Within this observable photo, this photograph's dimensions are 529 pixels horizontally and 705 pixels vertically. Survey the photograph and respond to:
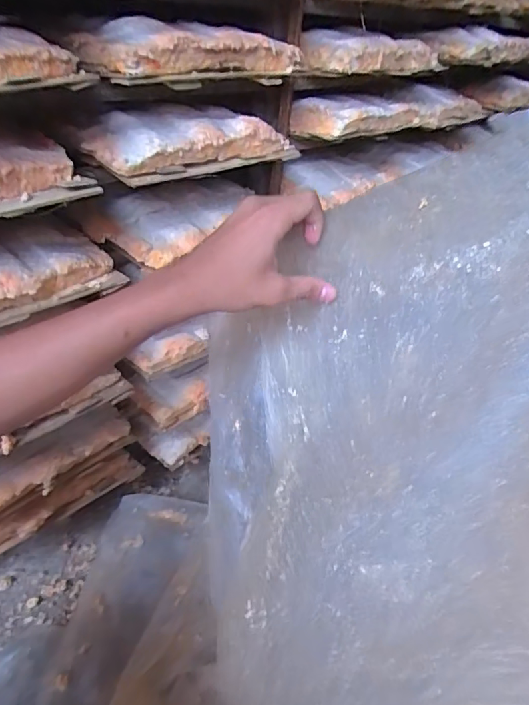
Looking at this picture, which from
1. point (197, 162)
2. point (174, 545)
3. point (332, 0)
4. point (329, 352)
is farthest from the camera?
point (174, 545)

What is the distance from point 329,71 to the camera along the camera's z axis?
0.580m

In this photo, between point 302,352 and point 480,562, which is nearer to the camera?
point 480,562

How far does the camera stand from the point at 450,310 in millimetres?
290

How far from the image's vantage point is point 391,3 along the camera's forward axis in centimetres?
58.9

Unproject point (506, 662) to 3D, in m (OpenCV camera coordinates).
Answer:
(0.189, 0.242, 0.383)

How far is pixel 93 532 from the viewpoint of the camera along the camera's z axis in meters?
0.700

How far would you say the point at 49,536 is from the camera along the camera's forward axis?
68.2 centimetres

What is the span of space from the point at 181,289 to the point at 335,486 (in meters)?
0.168

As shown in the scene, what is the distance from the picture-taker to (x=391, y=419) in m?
0.312

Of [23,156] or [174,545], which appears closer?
[23,156]

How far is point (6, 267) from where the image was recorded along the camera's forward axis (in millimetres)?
438

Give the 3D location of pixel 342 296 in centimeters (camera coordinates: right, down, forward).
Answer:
(5.8, -4.1, 36.2)

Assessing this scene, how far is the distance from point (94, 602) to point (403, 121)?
74.9 centimetres

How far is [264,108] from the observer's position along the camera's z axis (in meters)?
0.576

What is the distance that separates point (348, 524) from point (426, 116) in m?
0.669

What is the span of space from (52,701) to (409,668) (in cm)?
38.6

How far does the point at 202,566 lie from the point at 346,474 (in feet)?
1.233

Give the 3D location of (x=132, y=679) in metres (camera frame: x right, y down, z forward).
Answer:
(-0.142, 0.353, 0.532)

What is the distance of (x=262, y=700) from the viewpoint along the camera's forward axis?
0.389 meters

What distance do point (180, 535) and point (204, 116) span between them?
0.504 metres

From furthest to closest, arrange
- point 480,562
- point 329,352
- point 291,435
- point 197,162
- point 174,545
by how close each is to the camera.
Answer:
1. point 174,545
2. point 197,162
3. point 291,435
4. point 329,352
5. point 480,562

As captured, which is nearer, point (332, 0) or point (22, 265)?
point (22, 265)
